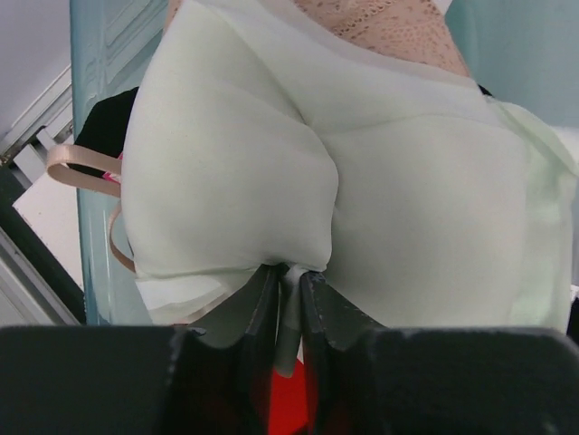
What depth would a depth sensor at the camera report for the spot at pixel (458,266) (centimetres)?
12.9
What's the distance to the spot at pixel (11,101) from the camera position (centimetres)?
28.6
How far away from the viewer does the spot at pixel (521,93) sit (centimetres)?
21.0
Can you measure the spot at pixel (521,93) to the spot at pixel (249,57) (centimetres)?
18.0
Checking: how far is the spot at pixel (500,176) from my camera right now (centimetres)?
13.1
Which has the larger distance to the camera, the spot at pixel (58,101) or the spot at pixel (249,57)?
spot at pixel (58,101)
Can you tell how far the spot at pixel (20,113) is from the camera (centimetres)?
29.1
